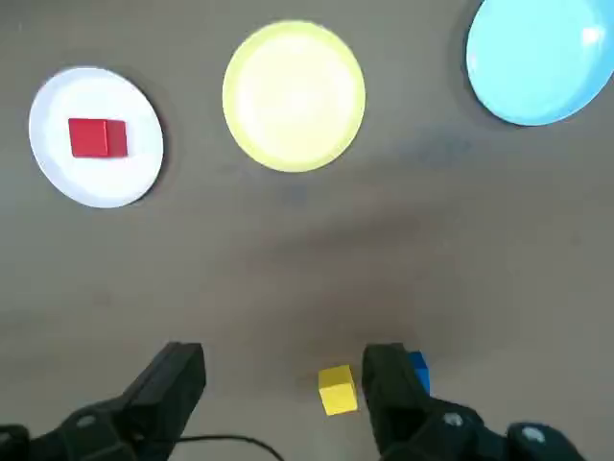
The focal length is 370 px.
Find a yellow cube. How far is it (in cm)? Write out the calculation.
Location: (336, 383)
Endpoints: (333, 368), (342, 412)
Apparent size = √((342 − 333)² + (412 − 368)²) = 45 px
Physical size ≈ 6.5 cm
Depth = focal length × physical size ÷ apparent size = 370 × 6.5 ÷ 45 = 53.4 cm
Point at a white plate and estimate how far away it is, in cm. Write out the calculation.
Location: (80, 91)
Endpoints: (95, 68), (95, 206)
Apparent size = 206 − 68 = 138 px
Physical size ≈ 18.5 cm
Depth = focal length × physical size ÷ apparent size = 370 × 18.5 ÷ 138 = 49.6 cm
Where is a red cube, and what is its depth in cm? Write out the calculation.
Location: (97, 138)
Endpoints: (97, 119), (97, 157)
Apparent size = 157 − 119 = 38 px
Physical size ≈ 4.8 cm
Depth = focal length × physical size ÷ apparent size = 370 × 4.8 ÷ 38 = 46.7 cm
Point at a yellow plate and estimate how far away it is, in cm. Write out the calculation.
Location: (293, 91)
Endpoints: (294, 21), (294, 171)
Apparent size = 171 − 21 = 150 px
Physical size ≈ 18.6 cm
Depth = focal length × physical size ÷ apparent size = 370 × 18.6 ÷ 150 = 45.9 cm
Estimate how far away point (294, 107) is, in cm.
49.2
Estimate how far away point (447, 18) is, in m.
0.46
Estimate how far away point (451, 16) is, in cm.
46.3
